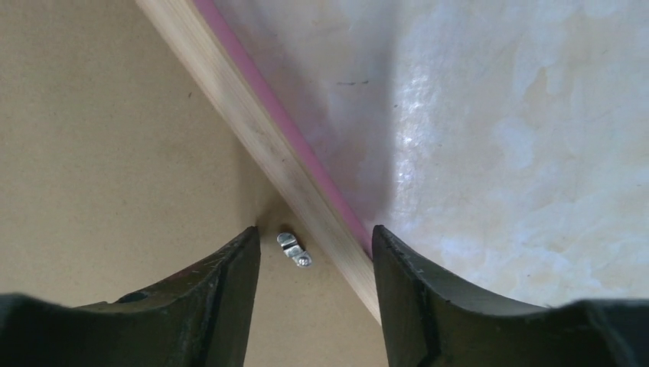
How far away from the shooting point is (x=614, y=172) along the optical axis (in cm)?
14.3

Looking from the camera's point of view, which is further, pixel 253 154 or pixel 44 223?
pixel 44 223

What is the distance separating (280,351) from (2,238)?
0.521 feet

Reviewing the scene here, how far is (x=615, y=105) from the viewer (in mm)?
130

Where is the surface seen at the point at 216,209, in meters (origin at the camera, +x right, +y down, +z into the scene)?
(-0.051, 0.011, 0.158)

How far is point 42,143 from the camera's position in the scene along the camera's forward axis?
14.3 cm

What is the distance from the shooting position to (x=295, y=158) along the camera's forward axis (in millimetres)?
136

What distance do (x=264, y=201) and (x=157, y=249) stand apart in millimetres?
65

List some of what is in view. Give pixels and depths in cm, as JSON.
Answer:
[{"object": "backing board", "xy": [99, 153], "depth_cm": 14.6}, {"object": "small metal clip", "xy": [294, 250], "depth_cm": 16.3}]

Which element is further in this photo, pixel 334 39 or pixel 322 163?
pixel 322 163

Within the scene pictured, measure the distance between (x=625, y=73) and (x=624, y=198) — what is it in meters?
0.058

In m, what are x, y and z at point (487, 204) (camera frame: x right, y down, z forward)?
(0.076, 0.009, 0.153)

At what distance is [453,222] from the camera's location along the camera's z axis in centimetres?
15.7

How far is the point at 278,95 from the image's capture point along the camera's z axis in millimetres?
132

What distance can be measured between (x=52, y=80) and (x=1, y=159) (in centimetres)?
5.0

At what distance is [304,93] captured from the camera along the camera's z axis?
0.132 m

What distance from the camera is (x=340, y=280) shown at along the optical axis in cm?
17.2
